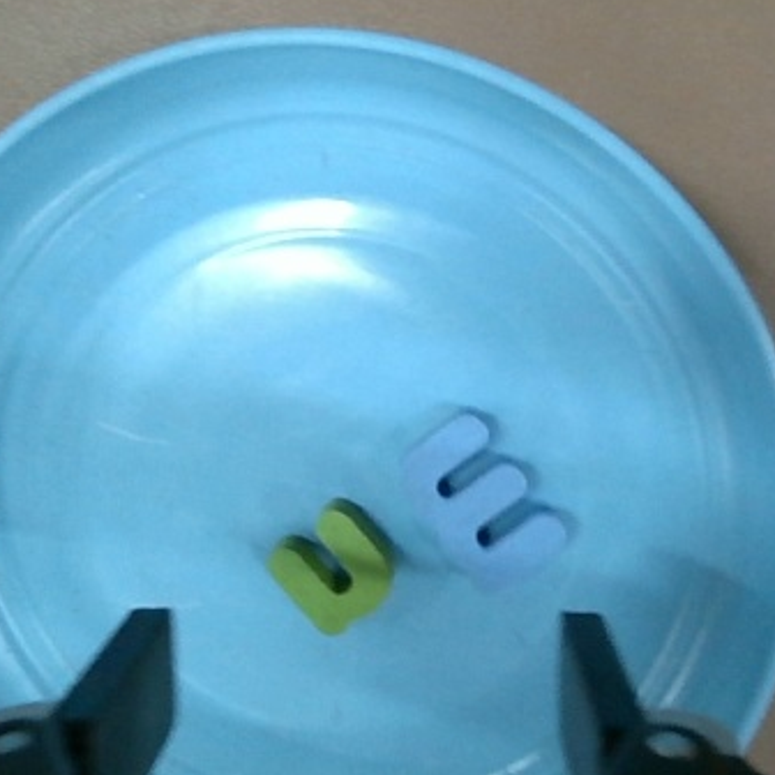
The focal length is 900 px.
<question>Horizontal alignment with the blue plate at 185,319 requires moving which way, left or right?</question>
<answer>Left.</answer>
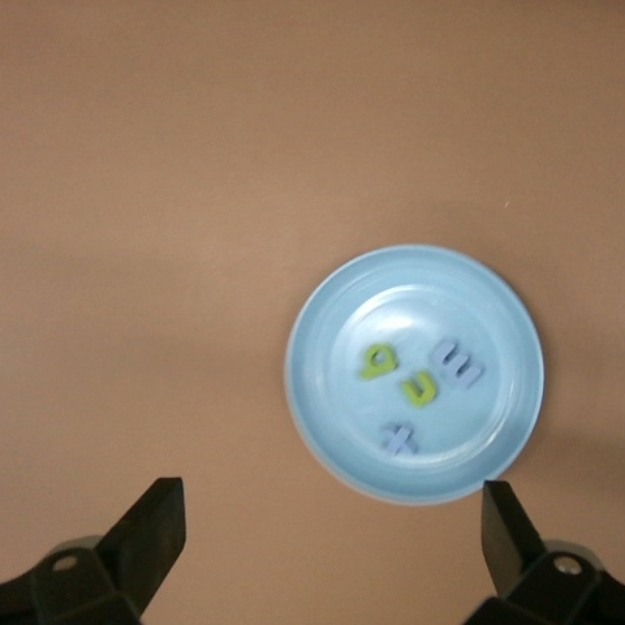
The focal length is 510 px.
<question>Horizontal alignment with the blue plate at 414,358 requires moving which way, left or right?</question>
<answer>Right.</answer>
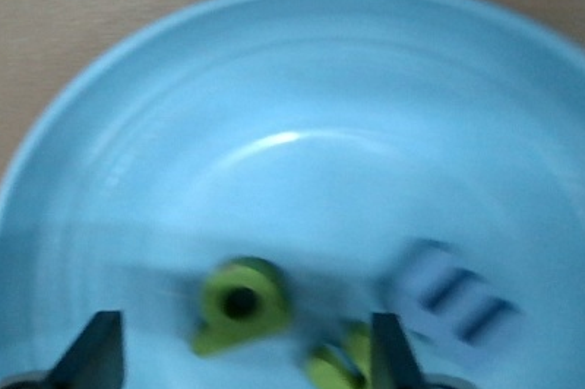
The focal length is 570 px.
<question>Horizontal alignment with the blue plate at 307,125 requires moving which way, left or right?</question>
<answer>Right.</answer>
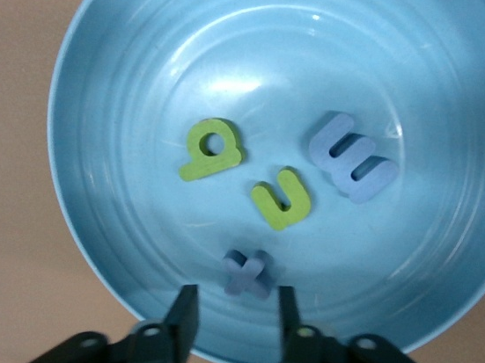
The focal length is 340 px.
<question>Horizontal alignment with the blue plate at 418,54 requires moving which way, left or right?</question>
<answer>Right.</answer>
